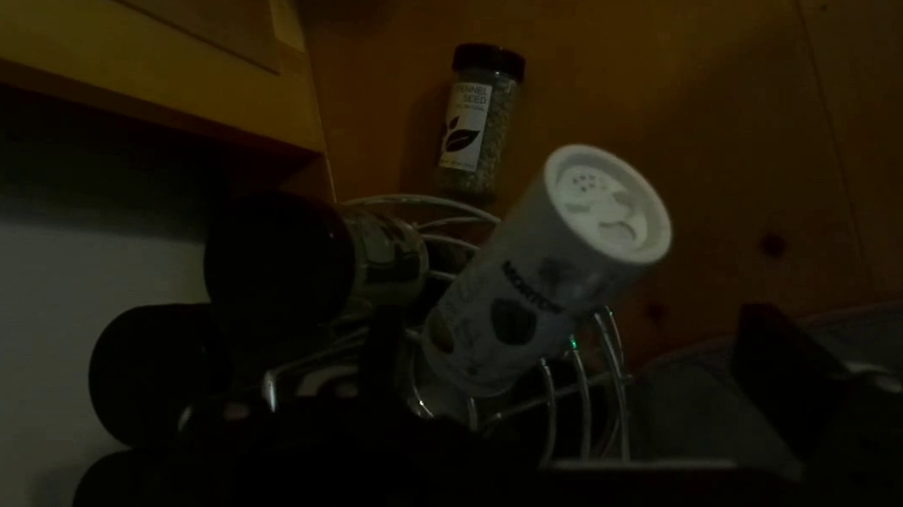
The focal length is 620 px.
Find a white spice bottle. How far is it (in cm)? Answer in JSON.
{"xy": [521, 294], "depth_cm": 17.9}
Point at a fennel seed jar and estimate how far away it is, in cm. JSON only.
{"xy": [481, 119], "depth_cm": 36.6}
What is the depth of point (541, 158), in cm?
39.8
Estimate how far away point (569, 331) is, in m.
0.19
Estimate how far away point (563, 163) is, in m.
0.17
